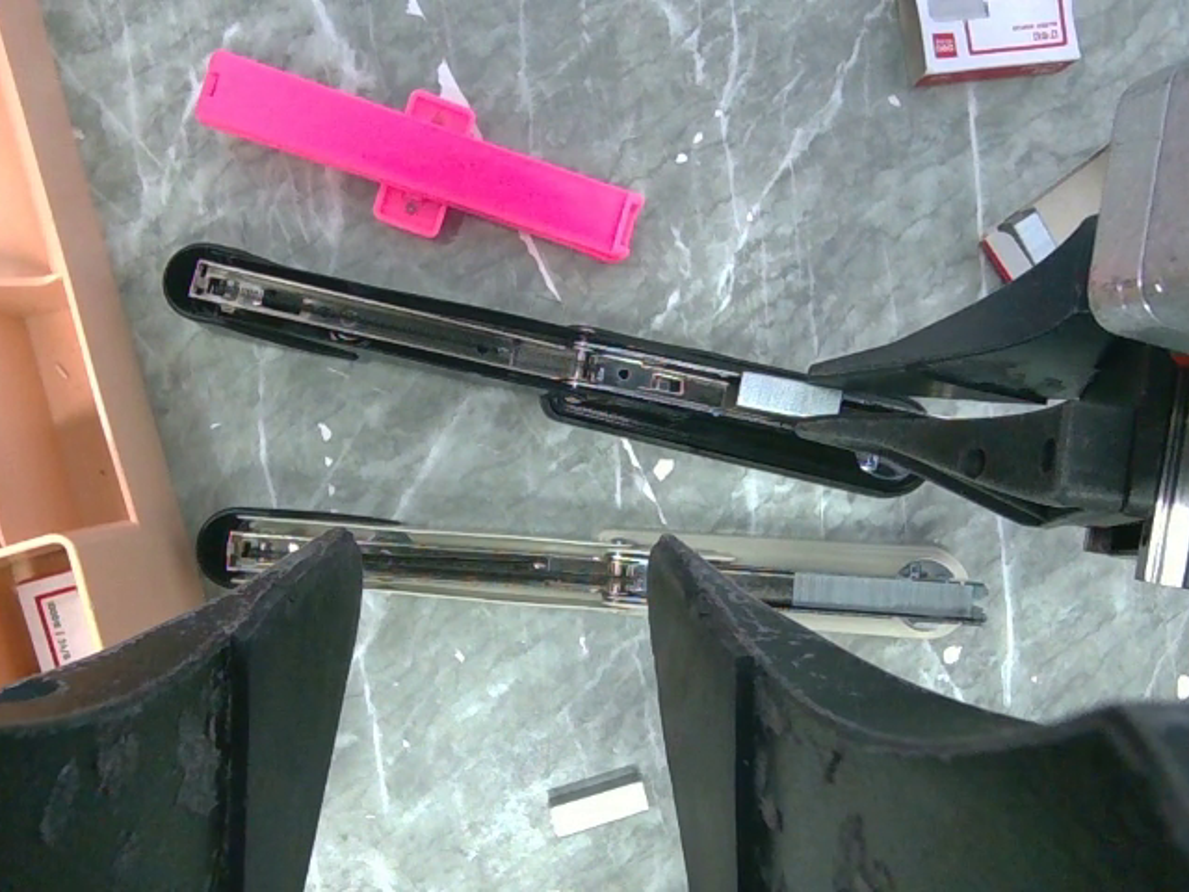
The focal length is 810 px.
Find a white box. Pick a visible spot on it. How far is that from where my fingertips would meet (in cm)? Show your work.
Where the fingertips would meet: pixel (501, 545), depth ≈ 14.9 cm
White box: pixel (978, 38), depth ≈ 31.6 cm
Ahead = object depth - fingertip depth = 31.6 - 14.9 = 16.7 cm
Right of the fingertips ≈ 18.3 cm
Down from the fingertips ≈ -18.2 cm
Total distance = √(ahead² + right² + down²) = √(16.7² + 18.3² + (-18.2)²) = 30.7 cm
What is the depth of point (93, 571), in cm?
21.1
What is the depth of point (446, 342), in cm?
28.1
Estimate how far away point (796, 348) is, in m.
0.318
